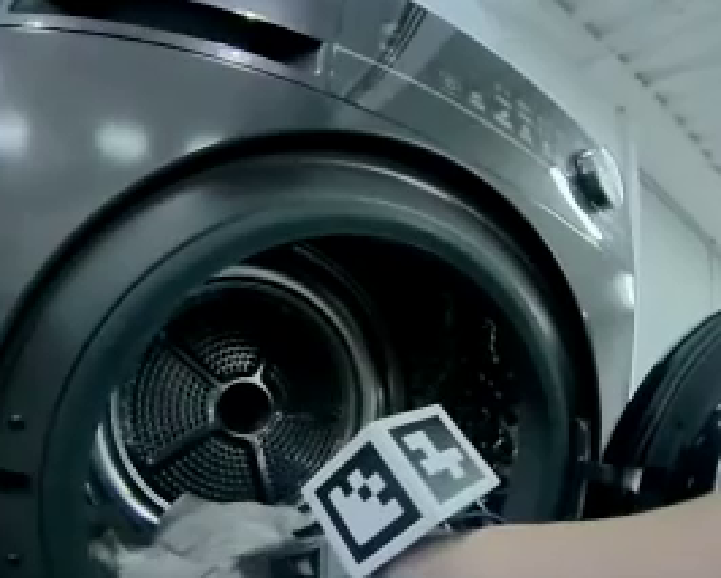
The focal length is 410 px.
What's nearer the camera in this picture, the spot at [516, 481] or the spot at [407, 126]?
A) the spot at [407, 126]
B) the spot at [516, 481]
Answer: A)
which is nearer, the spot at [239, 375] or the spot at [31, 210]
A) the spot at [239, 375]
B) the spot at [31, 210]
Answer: B)
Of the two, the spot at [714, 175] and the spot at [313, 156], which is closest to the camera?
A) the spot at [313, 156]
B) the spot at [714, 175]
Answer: A)
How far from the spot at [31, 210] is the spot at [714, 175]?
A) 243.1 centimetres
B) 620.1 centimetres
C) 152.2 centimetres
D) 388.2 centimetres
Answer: D)
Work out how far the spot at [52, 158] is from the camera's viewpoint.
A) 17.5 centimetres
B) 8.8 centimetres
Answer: A)
